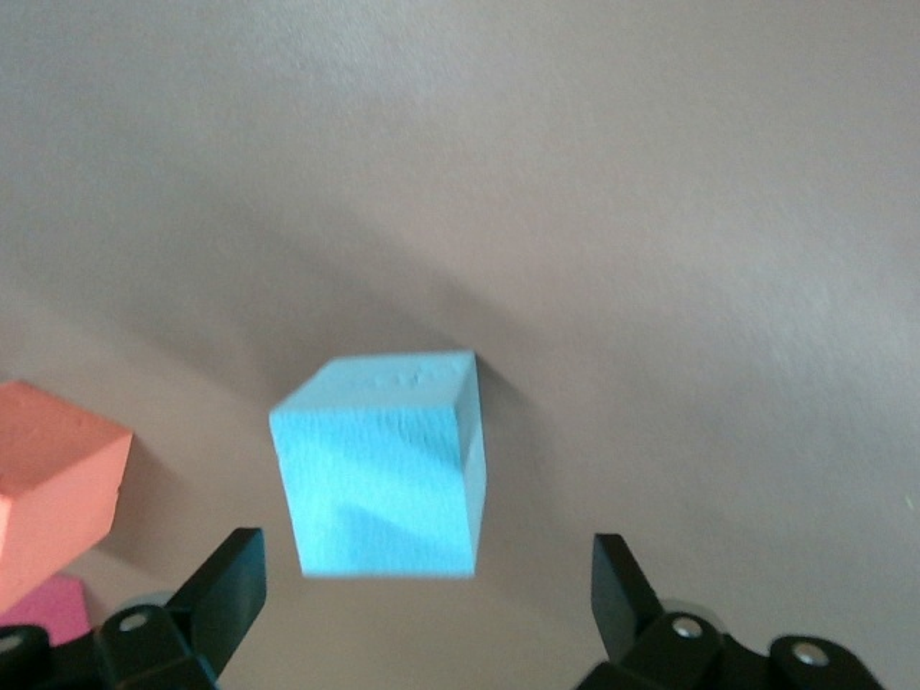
If the picture were rotated 90 degrees clockwise, would the orange block at (62, 453) appear above or below the bumpy foam light blue cube at (378, 439)? Return JSON.

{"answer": "above"}

Is the x-value of the orange block at (62, 453) larger than that of the bumpy foam light blue cube at (378, 439) in the image? Return JSON.

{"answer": "no"}

